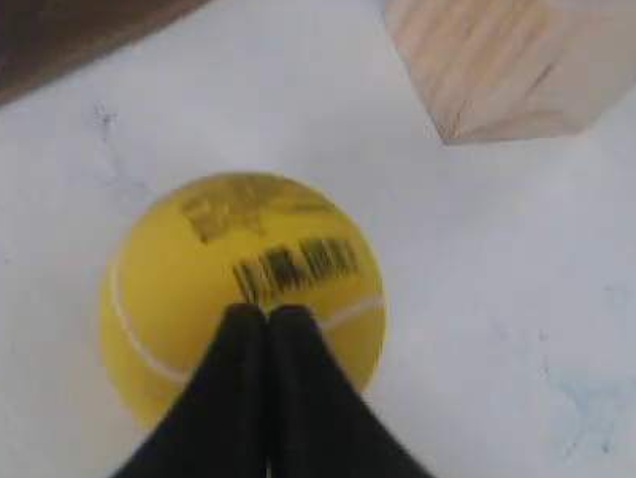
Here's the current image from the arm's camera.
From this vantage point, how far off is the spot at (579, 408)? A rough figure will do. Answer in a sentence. Its depth is about 22 cm.
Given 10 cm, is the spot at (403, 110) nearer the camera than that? No
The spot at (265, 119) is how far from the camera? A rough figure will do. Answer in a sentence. It's 23 cm away.
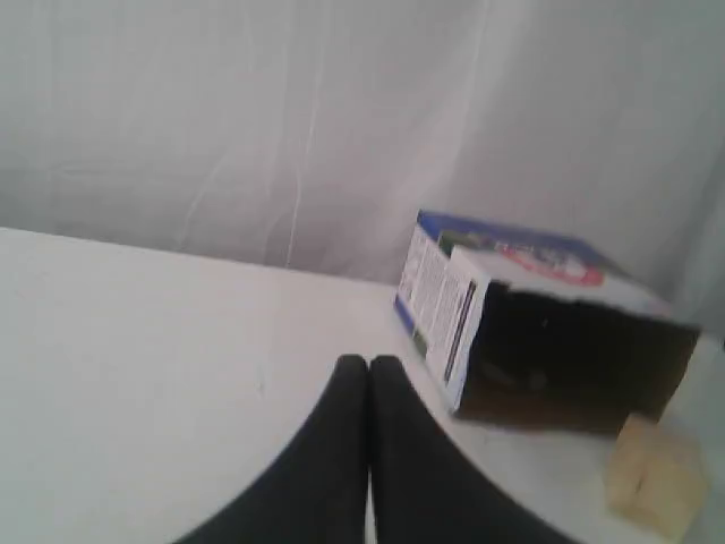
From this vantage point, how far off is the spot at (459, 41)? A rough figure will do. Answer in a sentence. Its depth is about 65 cm.
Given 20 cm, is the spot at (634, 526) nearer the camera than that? No
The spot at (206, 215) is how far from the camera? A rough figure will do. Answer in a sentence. It's 71 cm away.
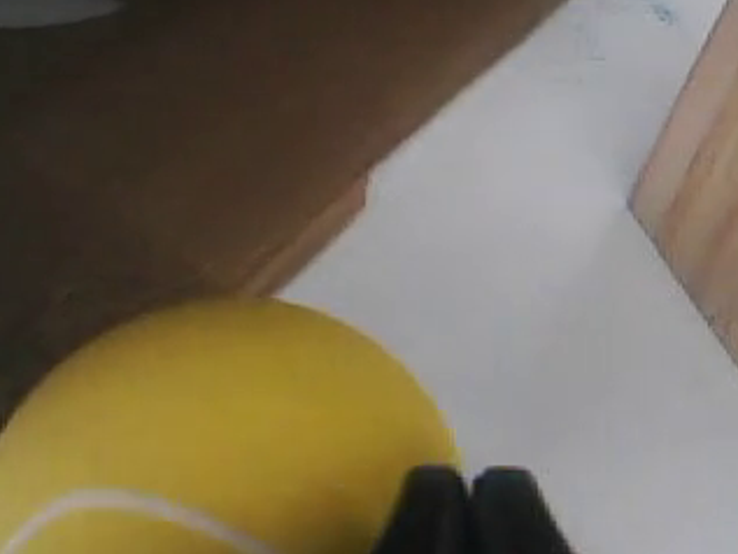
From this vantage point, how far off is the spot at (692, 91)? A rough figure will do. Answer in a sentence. Its depth is about 22 cm.
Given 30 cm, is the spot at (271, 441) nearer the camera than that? Yes
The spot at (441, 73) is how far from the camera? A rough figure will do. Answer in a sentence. It's 25 cm away.
